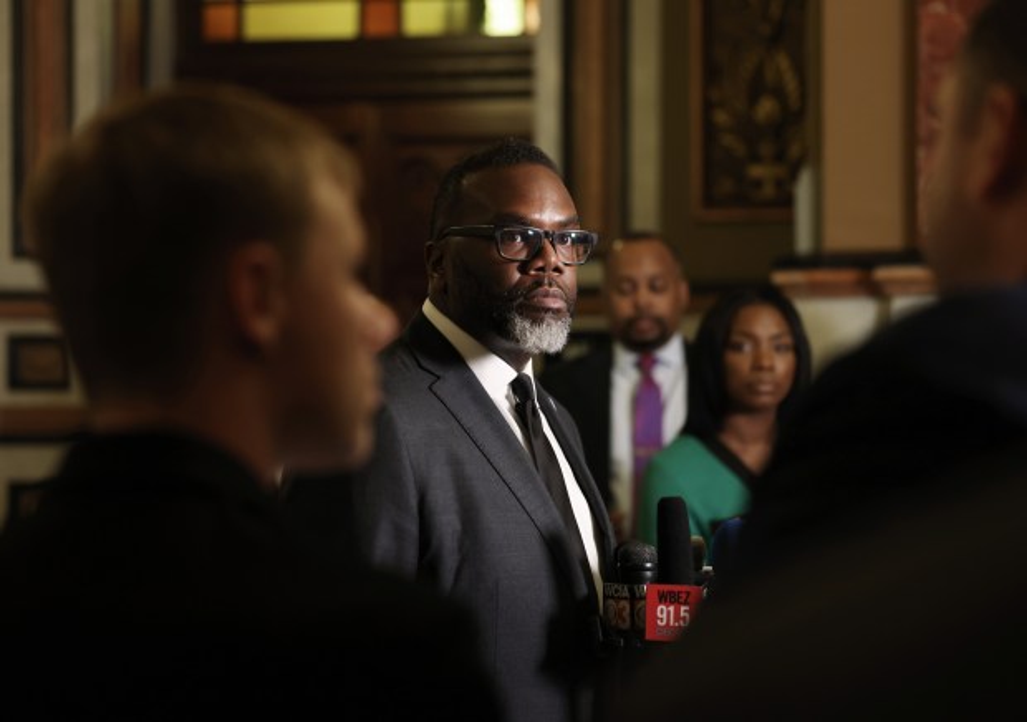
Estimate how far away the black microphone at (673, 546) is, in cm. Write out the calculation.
Edge pixels: (674, 496), (676, 585)
Actual span across the view ≈ 11.7 cm
Span in the image = sqrt((676 - 674)^2 + (585 - 496)^2) = 89 px
Focal length ≈ 1700 px
Distance = focal length * actual span / span in the image = 1700 * 11.7 / 89 = 223.5 cm
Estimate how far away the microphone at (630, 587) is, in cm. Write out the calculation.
Edge pixels: (638, 541), (617, 645)
Actual span across the view ≈ 14.6 cm
Span in the image = sqrt((638 - 617)^2 + (645 - 541)^2) = 106 px
Distance = focal length * actual span / span in the image = 1700 * 14.6 / 106 = 234.2 cm
